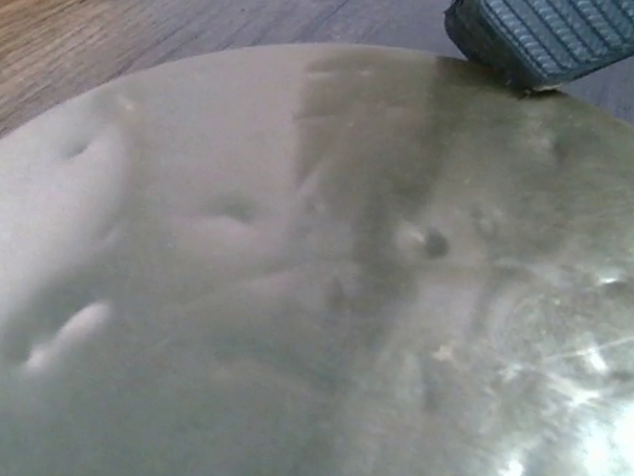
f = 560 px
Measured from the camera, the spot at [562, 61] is 3 inches away.
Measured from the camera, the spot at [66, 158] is 2 inches away.
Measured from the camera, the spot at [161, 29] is 9 inches away.
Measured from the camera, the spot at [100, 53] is 8 inches away.
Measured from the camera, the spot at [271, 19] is 9 inches away.
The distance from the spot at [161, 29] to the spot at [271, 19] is 2 inches.
